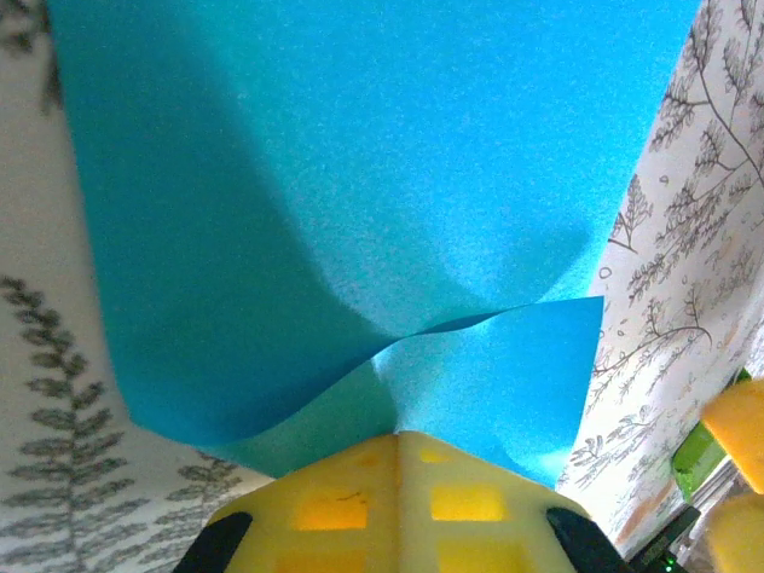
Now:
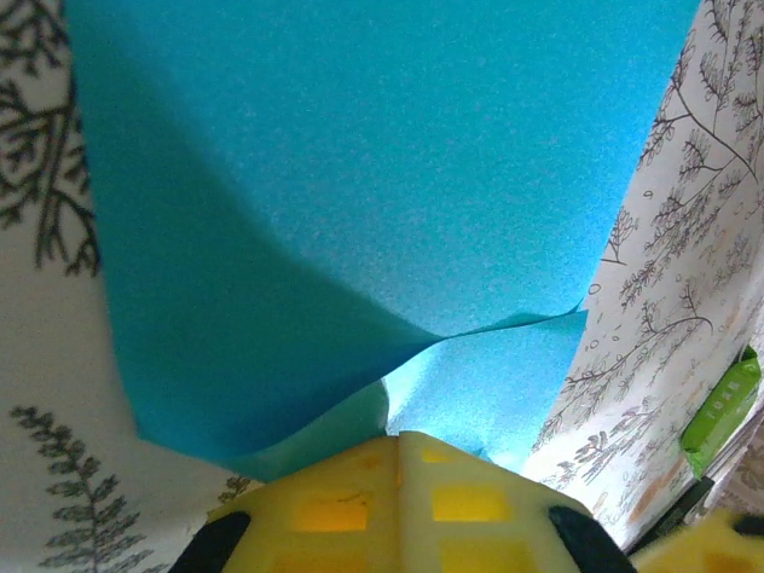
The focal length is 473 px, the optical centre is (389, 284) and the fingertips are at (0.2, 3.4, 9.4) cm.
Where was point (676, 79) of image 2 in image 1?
[700, 60]
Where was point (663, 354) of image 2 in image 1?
[663, 361]
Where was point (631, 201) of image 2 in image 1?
[647, 182]
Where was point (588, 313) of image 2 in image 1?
[603, 298]
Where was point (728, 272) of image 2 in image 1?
[730, 284]
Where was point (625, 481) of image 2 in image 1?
[616, 497]
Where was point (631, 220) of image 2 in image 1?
[646, 205]
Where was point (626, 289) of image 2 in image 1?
[635, 280]
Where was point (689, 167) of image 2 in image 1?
[704, 160]
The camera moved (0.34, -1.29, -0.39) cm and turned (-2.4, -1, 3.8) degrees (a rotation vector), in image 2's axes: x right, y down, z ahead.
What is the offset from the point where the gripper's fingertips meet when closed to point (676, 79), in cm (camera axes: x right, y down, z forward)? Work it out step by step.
Same point in image 1: (700, 60)
Lens distortion: small
Corrected for the turn = (700, 60) rotated by (2.4, 1, -3.8) degrees = (702, 11)
Parallax in y = 11 - 79 = -68 px
Pixels from centre = 11 - 284 = -273 px
Depth = (focal length * move down - pixels from centre * move ahead) / parallax = (473 * (-1.29) - (-273) * (-0.39)) / (-68) = (-610.17 - 106.47) / (-68) = -716.64 / (-68) = 10.5 cm
Right of the camera = (x - centre x) * depth / focal length = (676 - 389) * 10.5 / 473 = 6.4 cm
Down from the camera = (y - centre y) * depth / focal length = (79 - 284) * 10.5 / 473 = -4.6 cm
From the fingertips = (right, down, depth) - fingertips = (6.4, -4.6, 10.5) - (0.2, 3.4, 9.4) = (6.2, -8.0, 1.1) cm
Would closing now pinch that exact spot? no
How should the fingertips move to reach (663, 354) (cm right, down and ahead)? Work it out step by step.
Same point in image 1: (663, 361)
Lens distortion: small
Corrected for the turn = (663, 361) rotated by (2.4, 1, -3.8) degrees = (677, 323)
Parallax in y = 323 - 354 = -31 px
Pixels from centre = 323 - 284 = 39 px
Depth = (focal length * move down - pixels from centre * move ahead) / parallax = (473 * (-1.29) - 39 * (-0.39)) / (-31) = (-610.17 - (-15.21)) / (-31) = -594.96 / (-31) = 19.2 cm
Right of the camera = (x - centre x) * depth / focal length = (663 - 389) * 19.2 / 473 = 11.1 cm
Down from the camera = (y - centre y) * depth / focal length = (354 - 284) * 19.2 / 473 = 2.8 cm
From the fingertips = (right, down, depth) - fingertips = (11.1, 2.8, 19.2) - (0.2, 3.4, 9.4) = (10.9, -0.6, 9.8) cm
Would closing now pinch that exact spot? no
